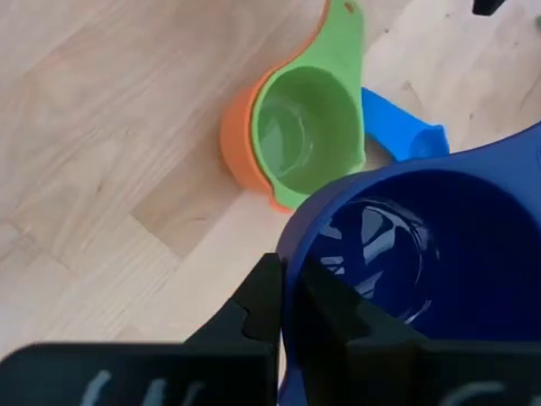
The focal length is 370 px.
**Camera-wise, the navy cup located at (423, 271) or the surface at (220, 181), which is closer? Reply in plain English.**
The navy cup located at (423, 271) is the nearer one.

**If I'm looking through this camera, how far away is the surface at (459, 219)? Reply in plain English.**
Close to 125 millimeters.

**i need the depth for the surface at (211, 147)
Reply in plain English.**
I'd say 242 millimeters.

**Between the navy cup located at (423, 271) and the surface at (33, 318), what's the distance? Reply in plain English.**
Approximately 199 millimeters.

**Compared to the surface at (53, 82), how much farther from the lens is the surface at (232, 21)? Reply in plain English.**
About 53 millimeters.

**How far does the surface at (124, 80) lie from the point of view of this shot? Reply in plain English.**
The camera is 210 millimeters from the surface at (124, 80).

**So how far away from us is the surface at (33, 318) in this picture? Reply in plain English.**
192 millimeters from the camera.

